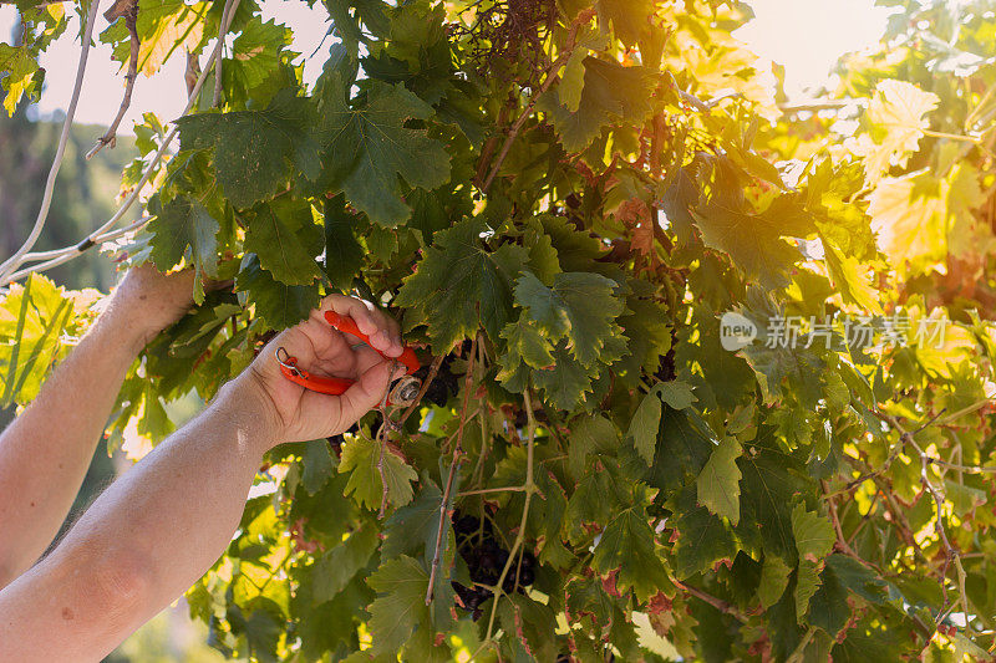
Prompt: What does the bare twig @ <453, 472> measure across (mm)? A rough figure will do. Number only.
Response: 6

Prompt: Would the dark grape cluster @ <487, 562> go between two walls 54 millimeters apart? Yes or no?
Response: no

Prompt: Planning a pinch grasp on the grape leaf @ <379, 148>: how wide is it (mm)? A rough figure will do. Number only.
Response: 106

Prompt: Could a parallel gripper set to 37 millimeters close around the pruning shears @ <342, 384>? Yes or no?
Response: no

